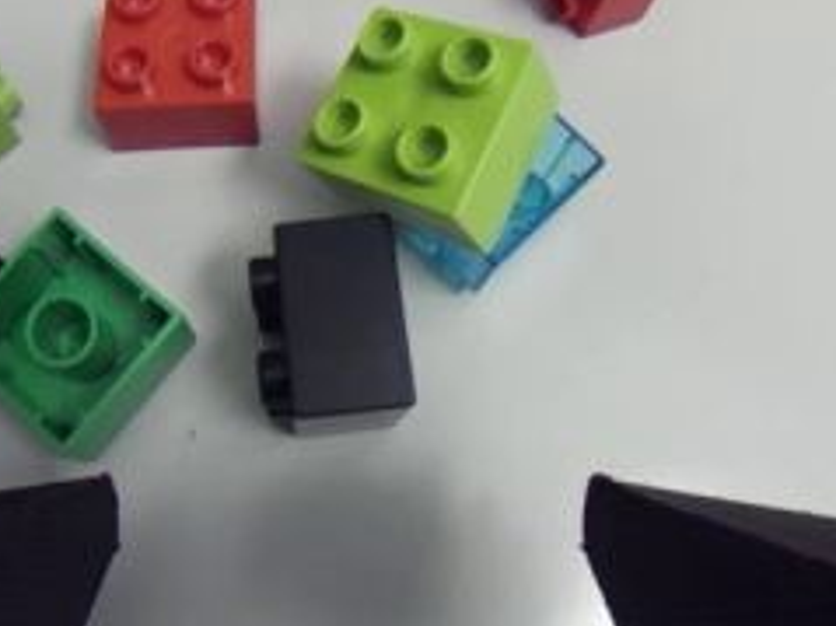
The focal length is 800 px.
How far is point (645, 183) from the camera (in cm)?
16.7
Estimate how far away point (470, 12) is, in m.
0.176
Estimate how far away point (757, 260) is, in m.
0.164
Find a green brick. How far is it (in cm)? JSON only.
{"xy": [435, 117], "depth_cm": 12.2}
